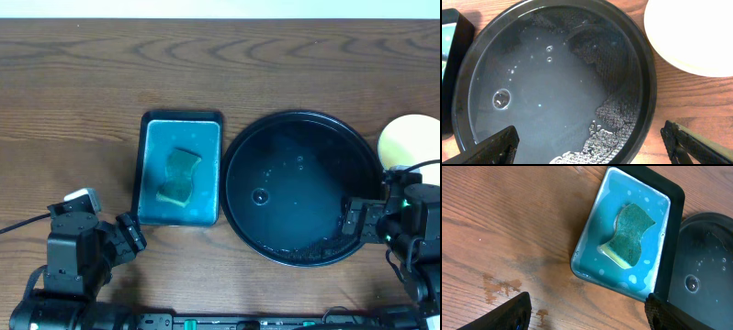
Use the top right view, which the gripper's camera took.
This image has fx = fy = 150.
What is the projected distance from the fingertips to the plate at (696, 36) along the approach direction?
Roughly 17.4 centimeters ahead of the tips.
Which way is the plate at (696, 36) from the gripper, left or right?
From what I can see, right.
